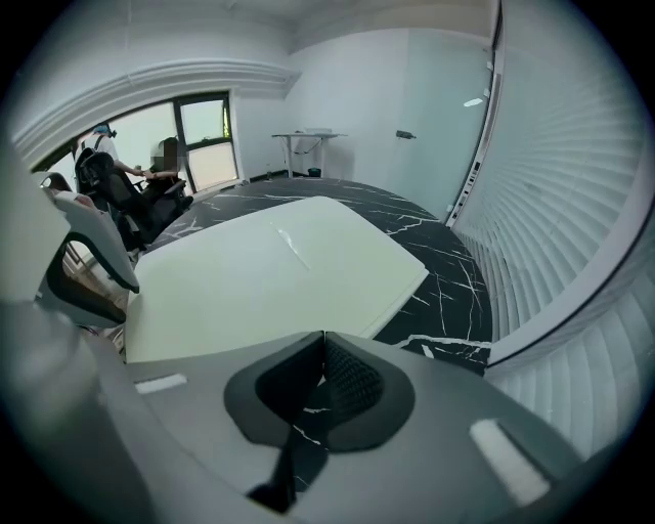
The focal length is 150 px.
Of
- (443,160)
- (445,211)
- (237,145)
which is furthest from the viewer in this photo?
(237,145)

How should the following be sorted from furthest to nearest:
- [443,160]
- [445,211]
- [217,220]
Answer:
1. [445,211]
2. [443,160]
3. [217,220]

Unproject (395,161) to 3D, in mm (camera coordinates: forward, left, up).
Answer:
(1552, -815, 1126)

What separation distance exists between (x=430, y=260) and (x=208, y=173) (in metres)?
3.316

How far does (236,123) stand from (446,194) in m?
3.173

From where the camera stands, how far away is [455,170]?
1212 millimetres

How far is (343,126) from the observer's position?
1.787 metres

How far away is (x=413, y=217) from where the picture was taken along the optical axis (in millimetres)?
389

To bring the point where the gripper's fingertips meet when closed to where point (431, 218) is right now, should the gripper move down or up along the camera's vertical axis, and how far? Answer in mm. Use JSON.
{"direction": "up", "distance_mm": 168}

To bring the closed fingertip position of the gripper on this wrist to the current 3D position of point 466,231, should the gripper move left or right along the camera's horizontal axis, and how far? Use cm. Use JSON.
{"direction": "right", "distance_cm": 69.6}

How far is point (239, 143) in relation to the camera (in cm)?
207.7

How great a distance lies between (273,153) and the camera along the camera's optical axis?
2628 mm

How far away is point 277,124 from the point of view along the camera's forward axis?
2313 millimetres

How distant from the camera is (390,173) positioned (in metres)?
1.676

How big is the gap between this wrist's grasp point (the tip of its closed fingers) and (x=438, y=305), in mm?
191

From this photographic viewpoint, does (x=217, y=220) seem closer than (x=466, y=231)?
Yes

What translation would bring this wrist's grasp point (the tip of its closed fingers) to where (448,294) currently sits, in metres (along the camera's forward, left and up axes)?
(0.099, -0.202, -0.005)

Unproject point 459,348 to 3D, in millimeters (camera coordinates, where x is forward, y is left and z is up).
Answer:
(144, -170, -116)

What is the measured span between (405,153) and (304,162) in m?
1.854

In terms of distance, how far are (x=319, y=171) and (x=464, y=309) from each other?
2750 mm

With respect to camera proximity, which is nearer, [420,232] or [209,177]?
[420,232]

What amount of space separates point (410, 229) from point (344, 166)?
2.228m

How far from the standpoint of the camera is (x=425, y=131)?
117.3 cm

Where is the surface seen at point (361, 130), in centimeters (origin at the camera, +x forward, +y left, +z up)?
(166.8, -47.2, 166.3)

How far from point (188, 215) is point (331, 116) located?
2479mm

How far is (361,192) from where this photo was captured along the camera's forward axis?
48.4cm

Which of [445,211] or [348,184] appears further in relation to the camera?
[445,211]
